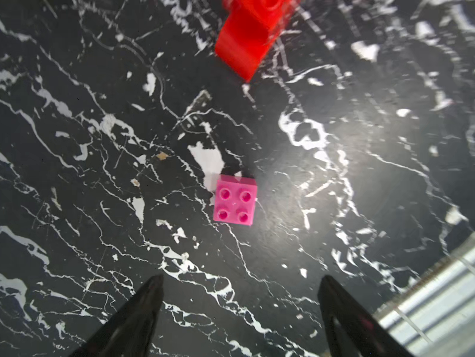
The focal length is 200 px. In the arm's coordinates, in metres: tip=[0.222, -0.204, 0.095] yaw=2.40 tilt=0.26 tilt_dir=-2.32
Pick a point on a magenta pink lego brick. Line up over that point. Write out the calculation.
Magenta pink lego brick: at (235, 195)
Where the gripper would land: (241, 225)
Error right in the image ≈ -0.004 m
Error up in the image ≈ 0.022 m
Image right, in the arm's axes = (cos(yaw), sin(yaw)) = (cos(2.40), sin(2.40)) = (-0.737, 0.675)
Image up, in the arm's axes = (-sin(yaw), cos(yaw)) = (-0.675, -0.737)
Move = error right × image right + error up × image up = -0.004 × (-0.737, 0.675) + 0.022 × (-0.675, -0.737) = (-0.012, -0.019) m
Target = tip + move = (0.222, -0.204) + (-0.012, -0.019) = (0.210, -0.223) m
Distance to move = √((-0.012)² + (-0.019)²) = 0.022 m
Lined up before the move (within 0.02 m)? 0.022 ≥ 0.02, so no
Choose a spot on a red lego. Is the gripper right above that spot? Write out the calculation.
Red lego: at (261, 19)
Where the gripper would land: (241, 225)
Error right in the image ≈ 0.010 m
Error up in the image ≈ 0.116 m
Image right, in the arm's axes = (cos(yaw), sin(yaw)) = (cos(2.40), sin(2.40)) = (-0.737, 0.675)
Image up, in the arm's axes = (-sin(yaw), cos(yaw)) = (-0.675, -0.737)
Move = error right × image right + error up × image up = 0.010 × (-0.737, 0.675) + 0.116 × (-0.675, -0.737) = (-0.086, -0.079) m
Target = tip + move = (0.222, -0.204) + (-0.086, -0.079) = (0.136, -0.283) m
Distance to move = √((-0.086)² + (-0.079)²) = 0.117 m
Lined up (within 0.02 m)? 0.117 ≥ 0.02, so no
